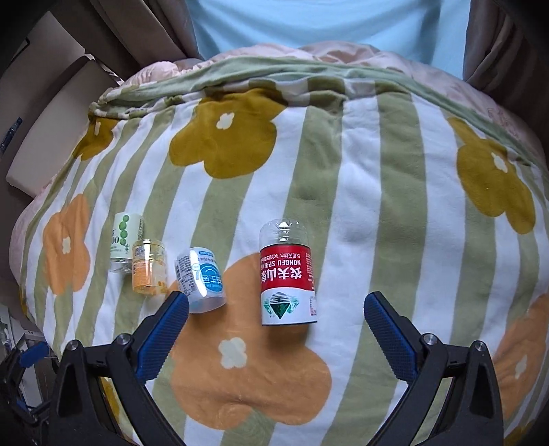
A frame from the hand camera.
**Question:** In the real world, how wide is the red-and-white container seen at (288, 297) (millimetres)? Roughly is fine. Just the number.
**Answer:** 56

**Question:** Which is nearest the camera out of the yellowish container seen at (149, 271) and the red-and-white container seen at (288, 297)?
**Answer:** red-and-white container

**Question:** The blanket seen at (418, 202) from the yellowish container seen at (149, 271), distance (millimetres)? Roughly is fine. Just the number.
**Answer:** 388

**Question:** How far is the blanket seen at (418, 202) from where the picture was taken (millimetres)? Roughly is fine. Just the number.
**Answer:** 235

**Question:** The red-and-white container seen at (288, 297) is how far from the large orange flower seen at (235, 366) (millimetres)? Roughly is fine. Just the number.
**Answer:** 135

